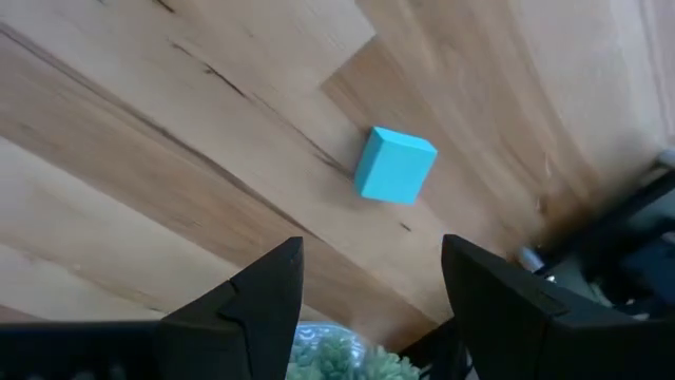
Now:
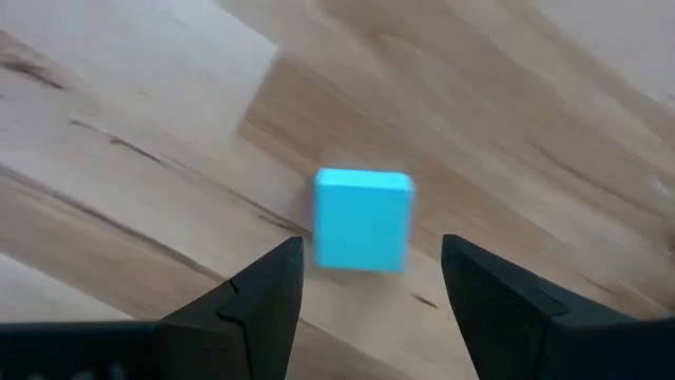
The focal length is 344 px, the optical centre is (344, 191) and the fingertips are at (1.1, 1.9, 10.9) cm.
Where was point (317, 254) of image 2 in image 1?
[362, 189]
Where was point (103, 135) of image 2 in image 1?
[200, 63]
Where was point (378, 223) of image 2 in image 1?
[410, 171]
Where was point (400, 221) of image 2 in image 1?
[422, 172]
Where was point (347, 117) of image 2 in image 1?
[403, 94]
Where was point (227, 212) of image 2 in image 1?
[288, 148]
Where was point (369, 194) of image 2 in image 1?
[413, 151]
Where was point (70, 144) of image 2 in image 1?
[161, 64]
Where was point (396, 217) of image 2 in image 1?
[420, 169]
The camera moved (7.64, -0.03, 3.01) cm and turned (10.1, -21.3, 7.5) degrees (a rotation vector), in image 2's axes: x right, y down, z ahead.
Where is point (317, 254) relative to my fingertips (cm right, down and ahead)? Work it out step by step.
Match in image 1: (362, 189)
Lens distortion: small
Without the rotation = (362, 189) rotated by (-10.1, 21.3, -7.5) degrees = (504, 242)
Parallax in x = 504 - 317 = 187 px
Pixels from centre = 504 - 344 = 160 px
Depth = (focal length * move right - pixels from centre * move ahead) / parallax = (344 * 7.64 - 160 * 3.01) / 187 = (2628.16 - 481.6) / 187 = 2146.56 / 187 = 11.5 cm
Right of the camera = (x - centre x) * depth / focal length = (317 - 344) * 11.5 / 344 = -0.9 cm
Down from the camera = (y - centre y) * depth / focal length = (254 - 191) * 11.5 / 344 = 2.1 cm
From the fingertips = (right, down, depth) - fingertips = (-0.9, 2.1, 11.5) - (1.1, 1.9, 10.9) = (-2.0, 0.2, 0.6) cm
Is that point where the fingertips would close? yes
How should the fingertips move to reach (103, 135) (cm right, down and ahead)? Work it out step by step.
Match in image 1: (200, 63)
Lens distortion: small
Without the rotation = (200, 63) rotated by (-10.1, 21.3, -7.5) degrees = (329, 146)
Parallax in x = 329 - 103 = 226 px
Pixels from centre = 329 - 344 = -15 px
Depth = (focal length * move right - pixels from centre * move ahead) / parallax = (344 * 7.64 - (-15) * 3.01) / 226 = (2628.16 - (-45.15)) / 226 = 2673.31 / 226 = 11.8 cm
Right of the camera = (x - centre x) * depth / focal length = (103 - 344) * 11.8 / 344 = -8.3 cm
Down from the camera = (y - centre y) * depth / focal length = (135 - 191) * 11.8 / 344 = -1.9 cm
From the fingertips = (right, down, depth) - fingertips = (-8.3, -1.9, 11.8) - (1.1, 1.9, 10.9) = (-9.4, -3.8, 0.9) cm
Is that point where the fingertips would close? no
